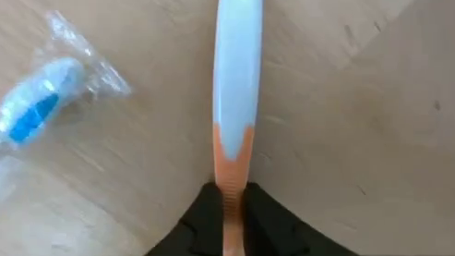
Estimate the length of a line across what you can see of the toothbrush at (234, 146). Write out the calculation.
Physical span: about 1.1 cm
Endpoints: (214, 145), (251, 147)
Span in pixels = sqrt((251 - 214)^2 + (147 - 145)^2) = 37 px
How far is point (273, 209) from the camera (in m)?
0.082
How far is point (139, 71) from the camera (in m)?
0.090
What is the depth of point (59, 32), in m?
0.088
